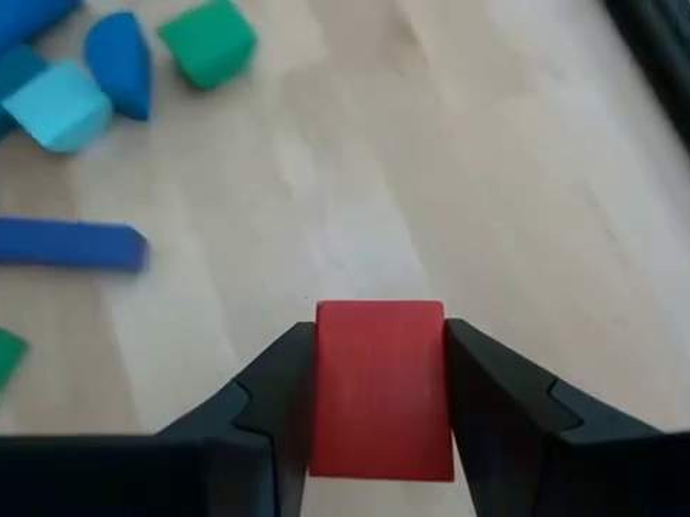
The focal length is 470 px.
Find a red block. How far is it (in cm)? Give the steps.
Pixel: (383, 430)
Edges: (382, 302), (382, 478)
Size in pixels = 478 - 302 = 176 px
Physical size: about 3.7 cm
Depth = focal length * physical size / size in pixels = 470 * 3.7 / 176 = 9.9 cm
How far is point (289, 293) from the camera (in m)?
0.211
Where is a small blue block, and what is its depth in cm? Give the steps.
Pixel: (118, 59)
Edges: (95, 79), (149, 59)
Size in pixels = sqrt((149 - 95)^2 + (79 - 59)^2) = 58 px
Physical size: about 2.7 cm
Depth = focal length * physical size / size in pixels = 470 * 2.7 / 58 = 21.9 cm
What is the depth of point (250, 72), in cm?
23.6
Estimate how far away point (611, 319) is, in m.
0.220
